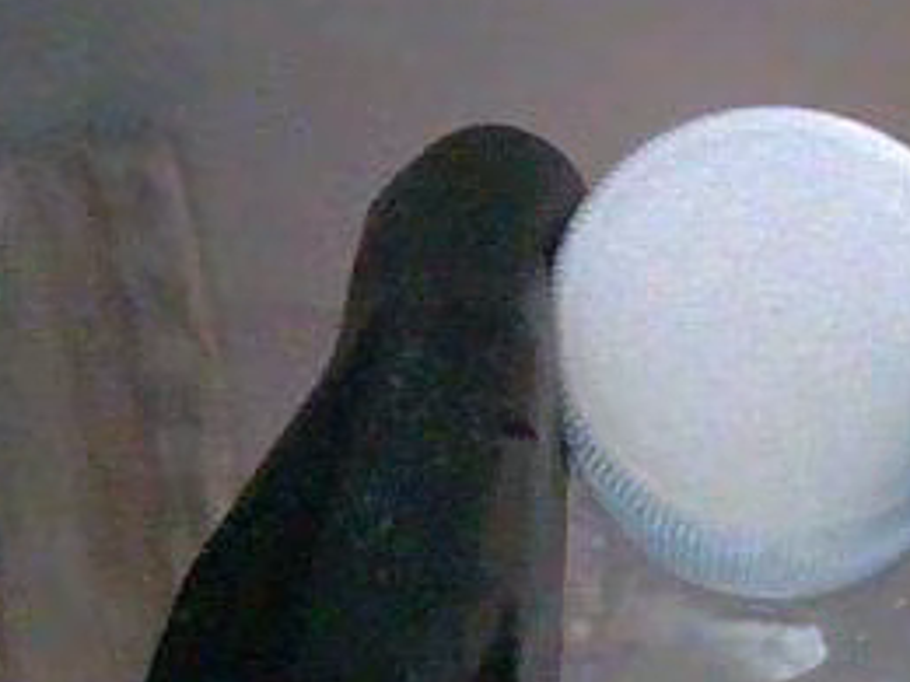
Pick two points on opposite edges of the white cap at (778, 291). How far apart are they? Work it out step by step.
Actual span: about 3.0 cm
Edge pixels: (764, 111), (802, 596)
Apparent span = sqrt((802 - 764)^2 + (596 - 111)^2) = 486 px
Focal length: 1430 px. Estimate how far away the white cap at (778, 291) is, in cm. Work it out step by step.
Depth = focal length * actual span / apparent span = 1430 * 3.0 / 486 = 8.8 cm
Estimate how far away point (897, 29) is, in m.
0.610
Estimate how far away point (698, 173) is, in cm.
8.9
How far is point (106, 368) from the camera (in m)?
0.674
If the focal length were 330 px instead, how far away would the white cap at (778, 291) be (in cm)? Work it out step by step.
Depth = focal length * actual span / apparent span = 330 * 3.0 / 486 = 2.0 cm
